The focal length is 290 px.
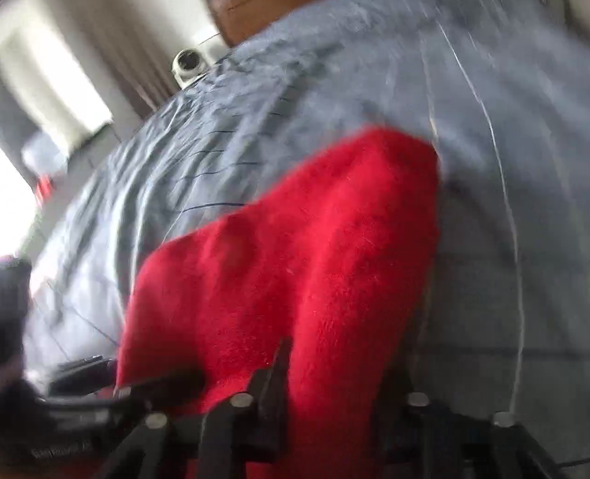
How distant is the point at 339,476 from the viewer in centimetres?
6.3

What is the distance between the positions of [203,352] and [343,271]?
0.101 metres

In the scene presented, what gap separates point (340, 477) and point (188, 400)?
106 mm

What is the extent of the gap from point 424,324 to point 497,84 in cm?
28.3

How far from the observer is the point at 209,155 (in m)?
0.346

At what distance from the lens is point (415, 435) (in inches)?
2.34

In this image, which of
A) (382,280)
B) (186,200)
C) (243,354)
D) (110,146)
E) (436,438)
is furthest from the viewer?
(110,146)

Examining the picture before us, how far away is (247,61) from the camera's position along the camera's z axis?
2.700 feet

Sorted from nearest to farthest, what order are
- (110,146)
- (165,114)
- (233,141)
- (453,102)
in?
1. (453,102)
2. (233,141)
3. (165,114)
4. (110,146)

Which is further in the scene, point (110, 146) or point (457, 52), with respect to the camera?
point (110, 146)

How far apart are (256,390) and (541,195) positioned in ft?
0.607

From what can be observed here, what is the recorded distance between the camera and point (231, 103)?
19.01 inches

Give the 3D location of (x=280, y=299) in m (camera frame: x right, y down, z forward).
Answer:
(-0.008, 0.031, 0.146)

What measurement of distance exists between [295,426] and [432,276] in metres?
0.094

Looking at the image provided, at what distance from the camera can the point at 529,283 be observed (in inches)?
3.92

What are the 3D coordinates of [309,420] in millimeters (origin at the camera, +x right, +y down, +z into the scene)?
(3, 54, 74)

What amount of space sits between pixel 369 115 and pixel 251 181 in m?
0.129

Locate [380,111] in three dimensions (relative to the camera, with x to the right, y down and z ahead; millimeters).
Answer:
(80, -128, 252)

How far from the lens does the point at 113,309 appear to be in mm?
237

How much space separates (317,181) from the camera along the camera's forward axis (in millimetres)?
170

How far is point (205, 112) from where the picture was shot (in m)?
0.540

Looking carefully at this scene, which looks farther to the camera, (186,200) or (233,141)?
(233,141)

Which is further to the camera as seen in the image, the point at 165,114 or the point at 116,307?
the point at 165,114
